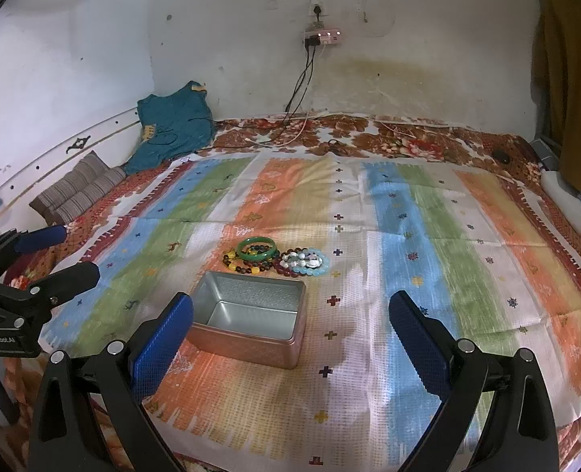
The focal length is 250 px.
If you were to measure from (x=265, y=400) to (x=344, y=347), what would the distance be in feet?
0.38

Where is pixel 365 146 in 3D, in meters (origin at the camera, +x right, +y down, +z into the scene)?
(0.283, -0.337, 0.856)

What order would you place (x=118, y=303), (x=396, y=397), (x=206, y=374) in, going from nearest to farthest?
(x=396, y=397), (x=206, y=374), (x=118, y=303)

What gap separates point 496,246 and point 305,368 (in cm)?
47.9

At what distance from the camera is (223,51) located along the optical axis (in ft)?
3.07

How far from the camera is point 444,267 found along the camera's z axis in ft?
1.25

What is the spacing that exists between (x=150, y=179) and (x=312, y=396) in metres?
0.85

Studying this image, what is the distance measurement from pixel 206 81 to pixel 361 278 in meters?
1.24

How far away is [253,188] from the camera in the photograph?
64.7 centimetres

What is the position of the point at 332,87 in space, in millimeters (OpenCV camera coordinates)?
(187, -670, 954)

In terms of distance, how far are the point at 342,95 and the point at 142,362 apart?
3.822ft

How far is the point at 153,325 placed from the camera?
0.08m

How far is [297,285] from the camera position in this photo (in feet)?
1.00

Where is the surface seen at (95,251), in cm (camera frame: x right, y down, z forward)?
(-47.8, 4.1, 46.5)

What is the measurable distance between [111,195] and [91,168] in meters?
0.21

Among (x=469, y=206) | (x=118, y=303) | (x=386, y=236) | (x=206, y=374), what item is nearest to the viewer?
(x=206, y=374)

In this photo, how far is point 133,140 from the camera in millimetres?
1008

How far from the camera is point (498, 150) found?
2.422 ft

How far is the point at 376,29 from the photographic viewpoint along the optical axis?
728 millimetres

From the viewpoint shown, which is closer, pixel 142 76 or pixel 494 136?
pixel 494 136

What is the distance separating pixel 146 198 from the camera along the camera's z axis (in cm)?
67.2

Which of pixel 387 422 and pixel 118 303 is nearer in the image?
pixel 387 422

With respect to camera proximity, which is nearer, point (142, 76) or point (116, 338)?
point (116, 338)
